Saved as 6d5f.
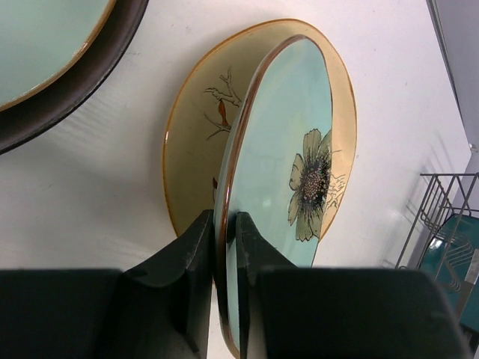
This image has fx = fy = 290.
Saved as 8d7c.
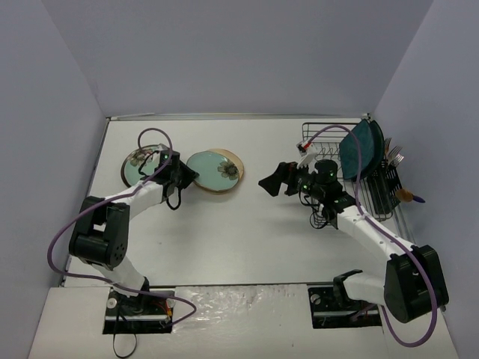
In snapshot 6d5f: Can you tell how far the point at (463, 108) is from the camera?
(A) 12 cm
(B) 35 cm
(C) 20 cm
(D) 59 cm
D
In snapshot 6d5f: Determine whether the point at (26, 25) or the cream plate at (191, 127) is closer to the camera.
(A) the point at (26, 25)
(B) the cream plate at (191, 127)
A
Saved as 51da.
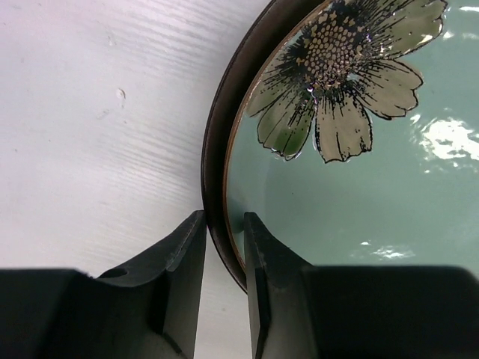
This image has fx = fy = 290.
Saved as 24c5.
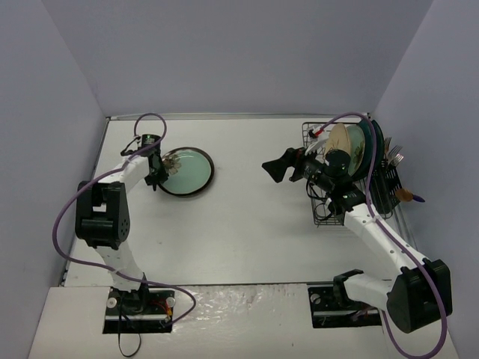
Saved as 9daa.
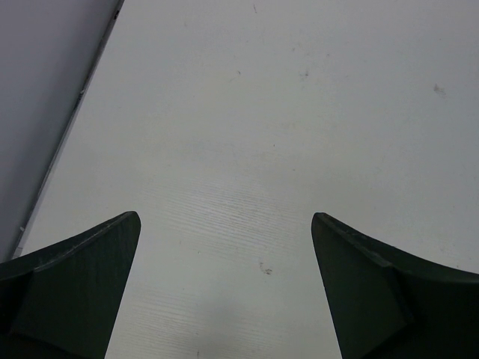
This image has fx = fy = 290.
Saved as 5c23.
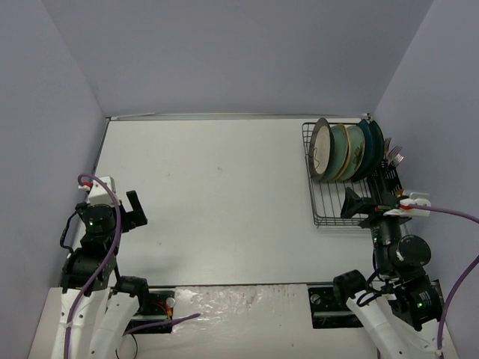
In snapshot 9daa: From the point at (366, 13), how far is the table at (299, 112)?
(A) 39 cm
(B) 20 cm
B
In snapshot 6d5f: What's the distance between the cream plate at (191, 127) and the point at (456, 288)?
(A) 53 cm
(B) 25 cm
A
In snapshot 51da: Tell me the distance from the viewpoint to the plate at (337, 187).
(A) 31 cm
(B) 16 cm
B
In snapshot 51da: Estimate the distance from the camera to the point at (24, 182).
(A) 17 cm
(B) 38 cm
A
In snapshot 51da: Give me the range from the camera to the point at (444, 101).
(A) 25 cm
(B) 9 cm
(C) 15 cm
C
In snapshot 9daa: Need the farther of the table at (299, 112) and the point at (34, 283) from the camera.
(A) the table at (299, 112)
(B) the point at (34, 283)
A
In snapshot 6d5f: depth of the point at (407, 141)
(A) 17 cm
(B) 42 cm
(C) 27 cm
B
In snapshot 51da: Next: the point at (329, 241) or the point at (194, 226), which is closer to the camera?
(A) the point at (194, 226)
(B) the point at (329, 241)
A
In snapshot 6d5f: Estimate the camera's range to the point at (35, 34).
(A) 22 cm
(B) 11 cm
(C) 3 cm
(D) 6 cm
B
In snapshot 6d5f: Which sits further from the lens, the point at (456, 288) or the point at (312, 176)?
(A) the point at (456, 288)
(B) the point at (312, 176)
A
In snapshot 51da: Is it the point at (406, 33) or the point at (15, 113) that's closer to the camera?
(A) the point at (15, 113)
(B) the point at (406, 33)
B
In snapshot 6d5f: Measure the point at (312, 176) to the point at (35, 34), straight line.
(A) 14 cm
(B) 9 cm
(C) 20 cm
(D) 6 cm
C
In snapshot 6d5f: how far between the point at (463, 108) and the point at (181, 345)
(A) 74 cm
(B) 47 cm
A
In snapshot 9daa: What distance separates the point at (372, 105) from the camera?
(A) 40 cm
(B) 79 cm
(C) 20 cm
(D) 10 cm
A
